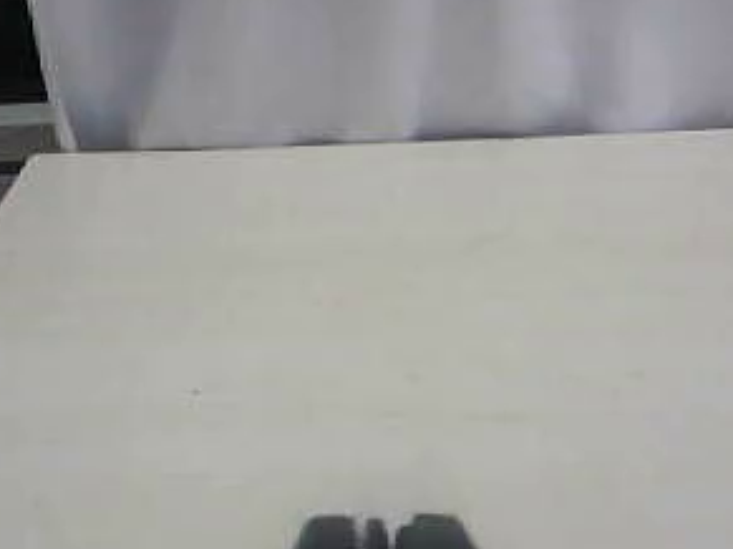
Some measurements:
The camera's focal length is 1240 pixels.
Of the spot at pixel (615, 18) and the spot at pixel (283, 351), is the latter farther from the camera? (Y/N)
N.
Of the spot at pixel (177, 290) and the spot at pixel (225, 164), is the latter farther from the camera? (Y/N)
Y.
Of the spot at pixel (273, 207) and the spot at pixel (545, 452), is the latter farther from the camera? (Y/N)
N.
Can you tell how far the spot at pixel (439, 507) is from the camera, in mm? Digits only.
429
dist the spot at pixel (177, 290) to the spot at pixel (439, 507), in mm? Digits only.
204
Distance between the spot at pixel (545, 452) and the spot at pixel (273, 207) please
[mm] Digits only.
252
